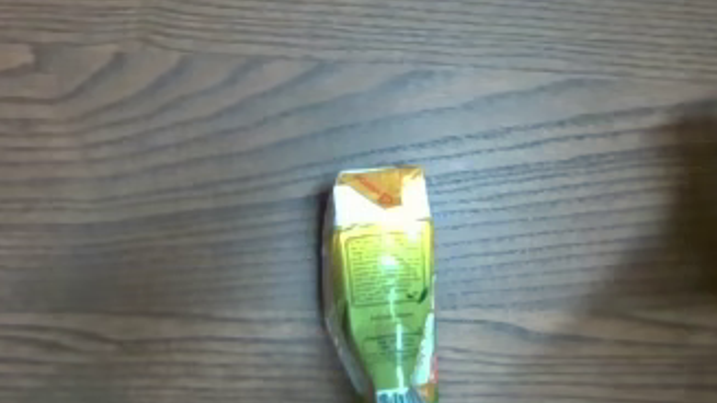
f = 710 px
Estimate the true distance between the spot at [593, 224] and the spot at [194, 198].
19.8 cm.
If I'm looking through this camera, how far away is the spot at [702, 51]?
37.4 cm.
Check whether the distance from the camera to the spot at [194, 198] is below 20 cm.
No.
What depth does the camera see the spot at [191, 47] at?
34.8 cm.
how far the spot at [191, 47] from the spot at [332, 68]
6.7 cm.
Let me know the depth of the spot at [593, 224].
35.8 cm.
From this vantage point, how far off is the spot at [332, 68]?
35.4 cm.
